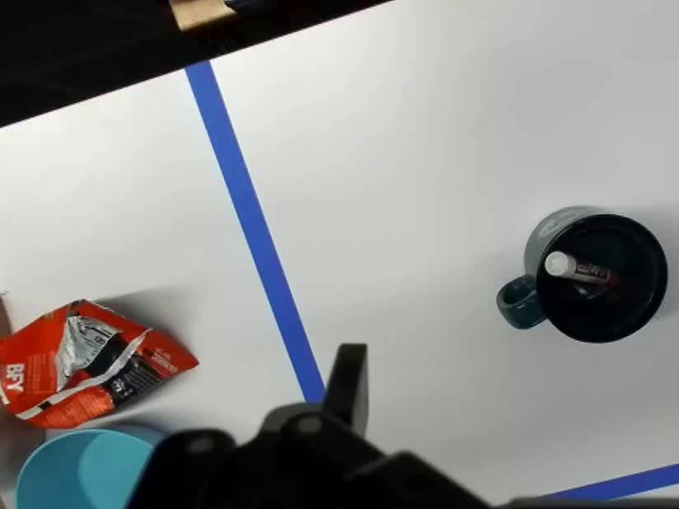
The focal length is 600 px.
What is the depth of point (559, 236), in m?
0.466
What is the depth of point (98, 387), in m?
0.543
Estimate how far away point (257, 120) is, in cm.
53.3
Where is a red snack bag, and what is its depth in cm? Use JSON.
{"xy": [84, 361], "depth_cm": 52.1}
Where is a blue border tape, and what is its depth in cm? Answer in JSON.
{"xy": [201, 75], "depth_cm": 52.5}
